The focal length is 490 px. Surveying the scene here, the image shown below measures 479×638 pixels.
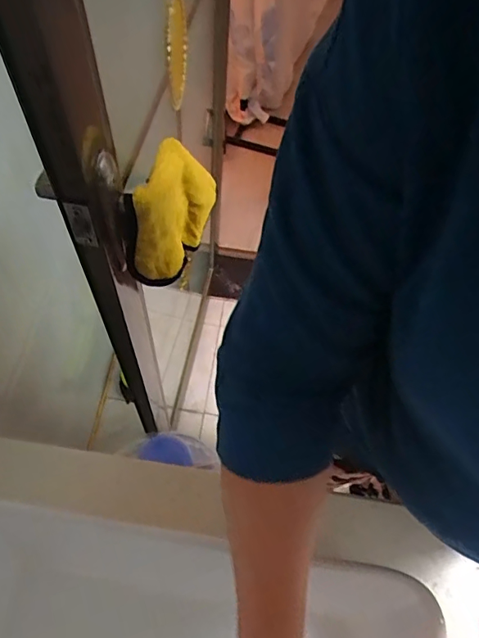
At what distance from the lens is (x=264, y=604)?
351 mm

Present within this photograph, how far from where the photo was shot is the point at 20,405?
1073mm

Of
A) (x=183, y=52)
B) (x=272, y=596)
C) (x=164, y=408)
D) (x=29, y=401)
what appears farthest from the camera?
(x=164, y=408)

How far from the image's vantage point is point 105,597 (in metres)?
0.459

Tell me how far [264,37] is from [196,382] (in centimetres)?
86.9

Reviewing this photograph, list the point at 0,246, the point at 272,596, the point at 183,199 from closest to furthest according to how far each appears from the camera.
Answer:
1. the point at 272,596
2. the point at 183,199
3. the point at 0,246

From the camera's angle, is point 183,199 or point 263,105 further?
point 263,105

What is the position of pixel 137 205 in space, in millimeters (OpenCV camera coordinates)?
(-94, -104, 452)

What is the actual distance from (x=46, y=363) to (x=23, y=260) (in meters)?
0.297

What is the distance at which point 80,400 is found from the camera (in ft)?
3.977

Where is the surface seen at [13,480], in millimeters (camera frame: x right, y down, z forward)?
(-262, 187, 539)

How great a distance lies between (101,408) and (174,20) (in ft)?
2.967

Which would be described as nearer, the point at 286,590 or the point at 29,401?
the point at 286,590

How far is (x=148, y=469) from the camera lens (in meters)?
0.568

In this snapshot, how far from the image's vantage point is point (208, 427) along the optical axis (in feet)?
3.982

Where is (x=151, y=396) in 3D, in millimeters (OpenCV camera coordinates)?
(-225, 200, 1224)

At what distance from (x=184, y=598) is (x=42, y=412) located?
780 millimetres

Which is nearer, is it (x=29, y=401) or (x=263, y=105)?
(x=29, y=401)

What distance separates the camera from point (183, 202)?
54.7 cm

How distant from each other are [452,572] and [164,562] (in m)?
0.313

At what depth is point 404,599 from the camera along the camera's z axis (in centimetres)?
41.5

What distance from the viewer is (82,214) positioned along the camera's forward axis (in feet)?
1.391

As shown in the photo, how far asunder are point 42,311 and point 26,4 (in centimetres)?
77.3
